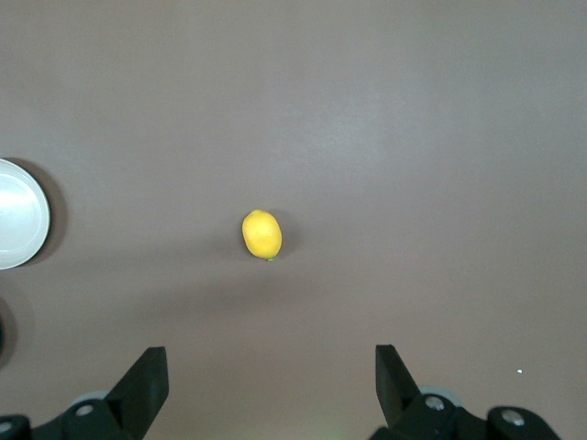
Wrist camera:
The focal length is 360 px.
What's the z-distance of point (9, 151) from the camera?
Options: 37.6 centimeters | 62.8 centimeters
62.8 centimeters
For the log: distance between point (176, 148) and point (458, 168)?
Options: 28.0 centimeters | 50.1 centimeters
50.1 centimeters
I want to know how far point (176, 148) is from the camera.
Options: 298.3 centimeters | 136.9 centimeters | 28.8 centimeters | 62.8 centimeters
62.8 centimeters
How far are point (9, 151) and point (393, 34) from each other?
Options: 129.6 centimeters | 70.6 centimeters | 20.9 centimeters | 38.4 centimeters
70.6 centimeters
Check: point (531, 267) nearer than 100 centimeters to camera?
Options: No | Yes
Yes
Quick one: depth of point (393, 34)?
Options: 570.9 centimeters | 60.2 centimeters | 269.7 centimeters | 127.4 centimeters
60.2 centimeters
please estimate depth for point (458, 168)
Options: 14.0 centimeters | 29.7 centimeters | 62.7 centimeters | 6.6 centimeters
62.7 centimeters
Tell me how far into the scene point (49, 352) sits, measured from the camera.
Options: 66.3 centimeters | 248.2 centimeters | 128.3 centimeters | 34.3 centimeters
66.3 centimeters
